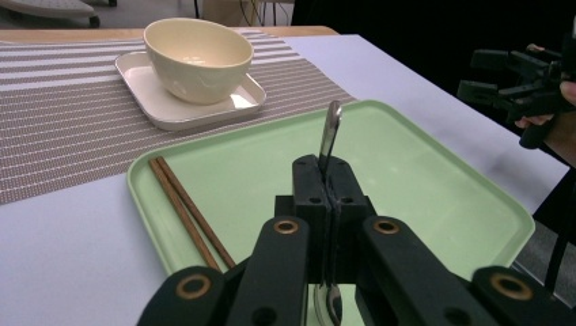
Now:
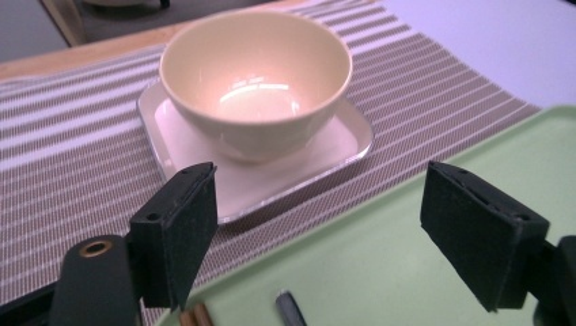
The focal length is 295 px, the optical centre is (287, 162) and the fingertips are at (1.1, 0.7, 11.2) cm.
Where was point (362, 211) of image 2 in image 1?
[254, 128]
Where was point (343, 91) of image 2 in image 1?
[245, 60]
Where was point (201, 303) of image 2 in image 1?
[161, 157]
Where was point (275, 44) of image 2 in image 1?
[209, 40]
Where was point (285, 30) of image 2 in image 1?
[216, 33]
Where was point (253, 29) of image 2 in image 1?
[196, 30]
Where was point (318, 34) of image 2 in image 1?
[235, 37]
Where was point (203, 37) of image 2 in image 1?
[165, 28]
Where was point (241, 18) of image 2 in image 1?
[189, 22]
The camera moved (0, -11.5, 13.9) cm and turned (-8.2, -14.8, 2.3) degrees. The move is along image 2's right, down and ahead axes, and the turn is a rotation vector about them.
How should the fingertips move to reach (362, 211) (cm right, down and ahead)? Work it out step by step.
Same point in image 1: (254, 128)
Lens distortion: small
Without the rotation = (254, 128) rotated by (8.2, 14.8, -2.3) degrees = (329, 84)
Shift in y = 84 - 211 = -127 px
Pixels from centre = 84 - 162 = -78 px
Depth = (focal length * move down - pixels from centre * move ahead) / shift = (295 * (-11.5) - (-78) * 13.9) / (-127) = (-3392.5 - (-1084.2)) / (-127) = -2308.3 / (-127) = 18.2 cm
Right of the camera = (x - centre x) * depth / focal length = (362 - 287) * 18.2 / 295 = 4.6 cm
Down from the camera = (y - centre y) * depth / focal length = (211 - 162) * 18.2 / 295 = 3.0 cm
Offset = (right, down, depth) - fingertips = (4.6, 3.0, 18.2) - (1.1, 0.7, 11.2) = (3.5, 2.3, 7.0) cm
Between the fingers? no
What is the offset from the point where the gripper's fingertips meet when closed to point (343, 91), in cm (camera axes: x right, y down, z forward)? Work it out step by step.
Same point in image 1: (245, 60)
Lens distortion: small
Without the rotation = (245, 60) rotated by (8.2, 14.8, -2.3) degrees = (316, 11)
Shift in y = 11 - 91 = -80 px
Pixels from centre = 11 - 162 = -151 px
Depth = (focal length * move down - pixels from centre * move ahead) / shift = (295 * (-11.5) - (-151) * 13.9) / (-80) = (-3392.5 - (-2098.9)) / (-80) = -1293.6 / (-80) = 16.2 cm
Right of the camera = (x - centre x) * depth / focal length = (343 - 287) * 16.2 / 295 = 3.1 cm
Down from the camera = (y - centre y) * depth / focal length = (91 - 162) * 16.2 / 295 = -3.9 cm
Offset = (right, down, depth) - fingertips = (3.1, -3.9, 16.2) - (1.1, 0.7, 11.2) = (2.0, -4.6, 5.0) cm
Between the fingers? no
